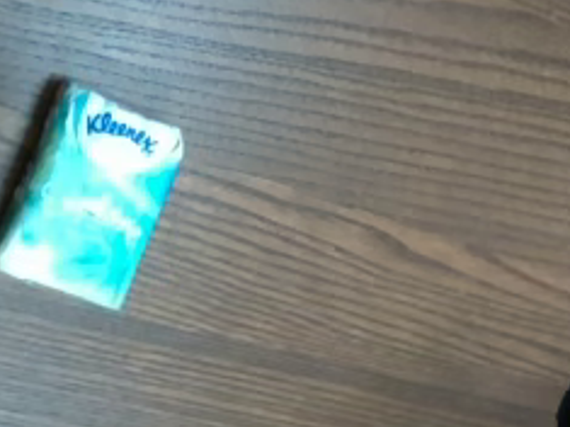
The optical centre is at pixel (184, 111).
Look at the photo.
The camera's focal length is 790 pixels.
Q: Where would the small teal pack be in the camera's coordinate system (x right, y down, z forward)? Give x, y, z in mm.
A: -38, 45, 296
